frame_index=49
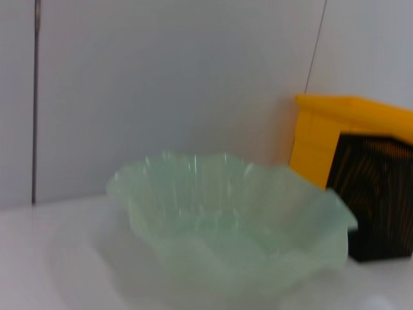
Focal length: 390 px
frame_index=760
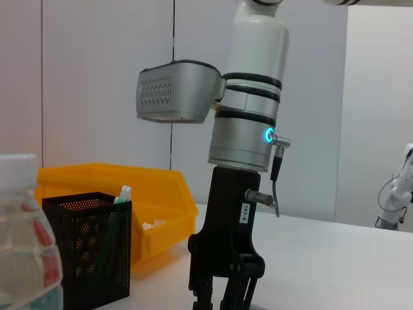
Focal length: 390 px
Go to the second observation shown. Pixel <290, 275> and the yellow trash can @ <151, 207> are 23 cm apart.
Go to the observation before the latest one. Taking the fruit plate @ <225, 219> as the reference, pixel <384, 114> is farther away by 17 cm.
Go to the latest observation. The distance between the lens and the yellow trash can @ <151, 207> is 63 cm.
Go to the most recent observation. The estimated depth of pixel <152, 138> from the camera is 91 cm.
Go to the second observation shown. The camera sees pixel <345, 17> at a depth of 83 cm.
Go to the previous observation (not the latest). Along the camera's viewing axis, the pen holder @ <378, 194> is 36 cm out.
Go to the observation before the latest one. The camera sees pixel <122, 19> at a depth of 40 cm.
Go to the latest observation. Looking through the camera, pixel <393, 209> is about 181 cm away.
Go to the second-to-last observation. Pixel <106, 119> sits 42 cm from the camera.
